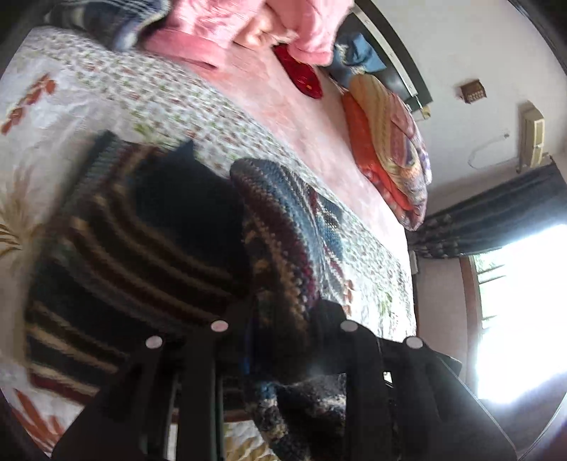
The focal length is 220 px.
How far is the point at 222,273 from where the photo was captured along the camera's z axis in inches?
8.79

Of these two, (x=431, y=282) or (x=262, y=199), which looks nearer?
(x=262, y=199)

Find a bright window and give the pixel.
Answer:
(525,319)

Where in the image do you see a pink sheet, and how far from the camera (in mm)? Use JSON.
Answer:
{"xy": [301, 135], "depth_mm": 488}

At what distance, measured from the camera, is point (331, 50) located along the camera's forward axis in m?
0.409

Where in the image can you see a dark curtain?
[496,213]

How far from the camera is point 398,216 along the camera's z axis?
0.911 meters

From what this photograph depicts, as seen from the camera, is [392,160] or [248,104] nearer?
[248,104]

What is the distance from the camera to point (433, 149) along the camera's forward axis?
5.934 ft

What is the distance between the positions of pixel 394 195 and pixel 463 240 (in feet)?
6.368

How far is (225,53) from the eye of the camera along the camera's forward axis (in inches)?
14.47

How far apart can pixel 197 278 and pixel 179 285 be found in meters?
0.022

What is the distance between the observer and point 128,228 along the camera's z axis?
0.550 ft

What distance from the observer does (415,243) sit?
93.25 inches

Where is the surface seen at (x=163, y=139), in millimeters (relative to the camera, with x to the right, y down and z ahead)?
(-149, -116, 220)

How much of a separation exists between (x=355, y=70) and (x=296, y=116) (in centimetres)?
80.9

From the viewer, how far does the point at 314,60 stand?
1.399 ft

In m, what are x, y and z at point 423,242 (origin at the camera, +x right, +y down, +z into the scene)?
(1.715, 0.117, 2.292)

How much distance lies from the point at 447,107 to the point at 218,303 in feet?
7.507
